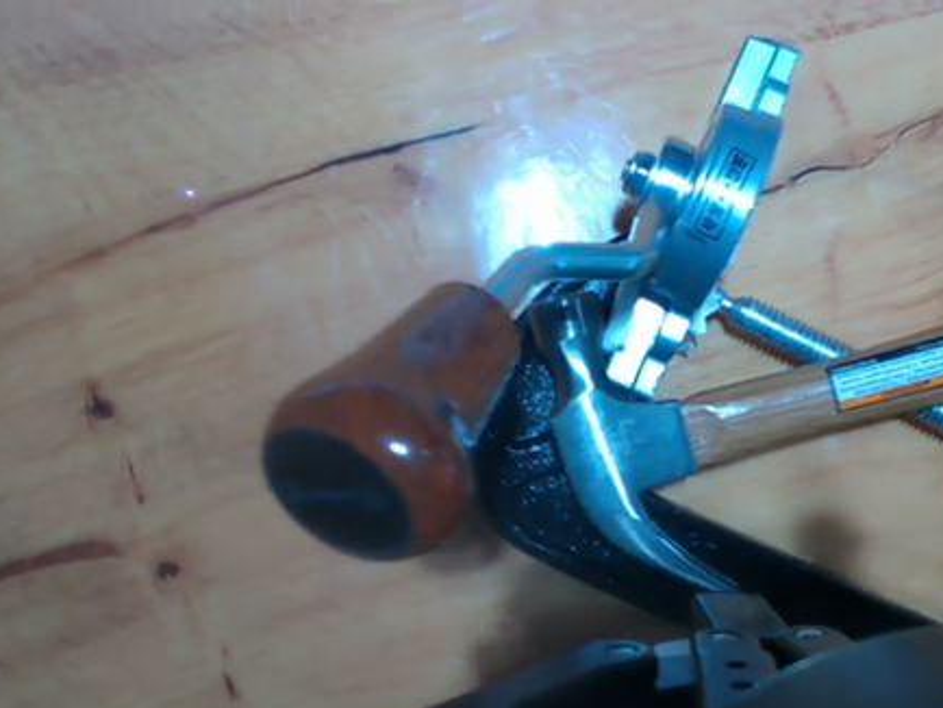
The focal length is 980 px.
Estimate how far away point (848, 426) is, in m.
0.388
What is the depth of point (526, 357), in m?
0.396
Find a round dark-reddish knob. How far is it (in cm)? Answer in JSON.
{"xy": [372, 431], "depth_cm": 18.5}
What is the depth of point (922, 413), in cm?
40.2
